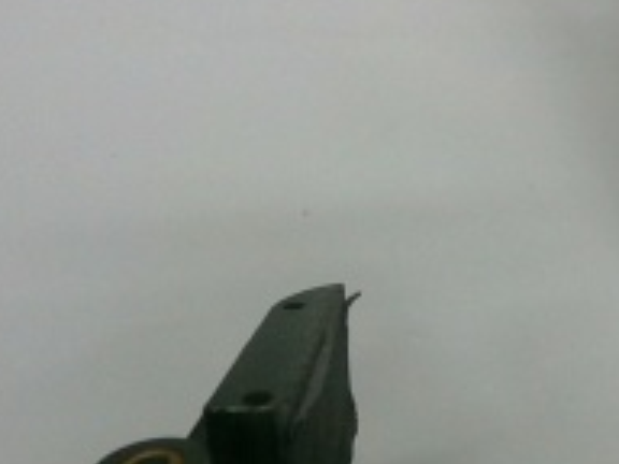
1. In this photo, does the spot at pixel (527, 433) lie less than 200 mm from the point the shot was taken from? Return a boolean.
true
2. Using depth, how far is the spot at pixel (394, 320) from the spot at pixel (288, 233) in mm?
32
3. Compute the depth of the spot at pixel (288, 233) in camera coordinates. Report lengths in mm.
161
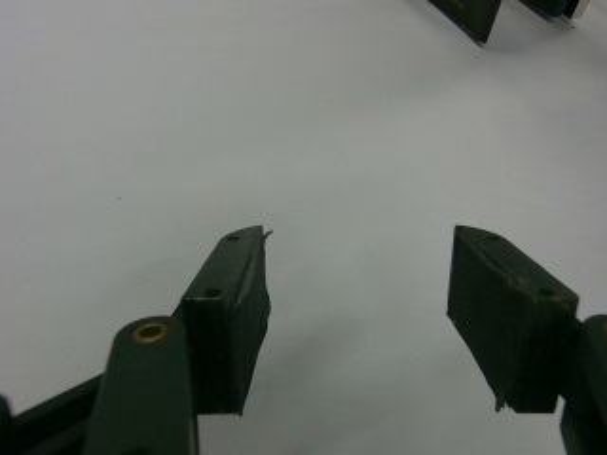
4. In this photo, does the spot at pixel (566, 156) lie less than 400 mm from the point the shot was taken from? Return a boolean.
true
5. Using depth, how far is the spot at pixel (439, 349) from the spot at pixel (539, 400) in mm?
61
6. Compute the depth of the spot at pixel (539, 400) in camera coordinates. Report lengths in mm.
69
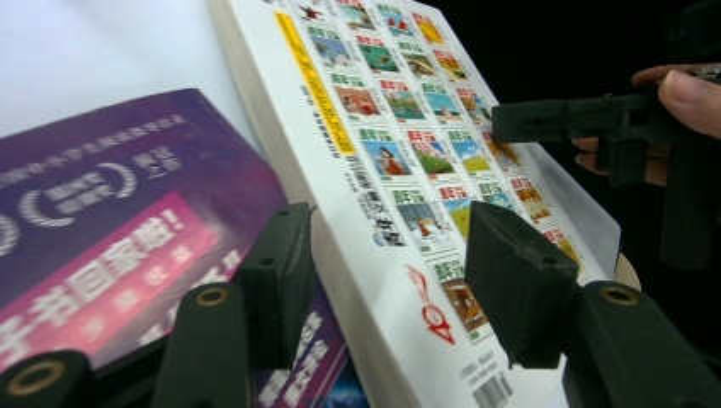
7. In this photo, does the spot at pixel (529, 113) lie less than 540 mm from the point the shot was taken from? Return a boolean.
true
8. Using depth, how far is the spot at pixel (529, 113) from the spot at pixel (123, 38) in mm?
214
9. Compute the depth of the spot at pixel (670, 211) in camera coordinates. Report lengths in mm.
220
